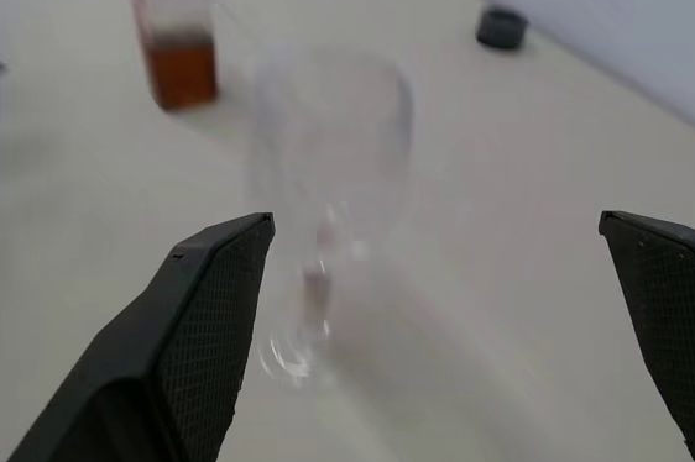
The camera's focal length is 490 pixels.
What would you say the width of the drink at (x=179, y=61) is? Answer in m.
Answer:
0.054 m
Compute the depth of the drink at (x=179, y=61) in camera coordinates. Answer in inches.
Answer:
16.5 in
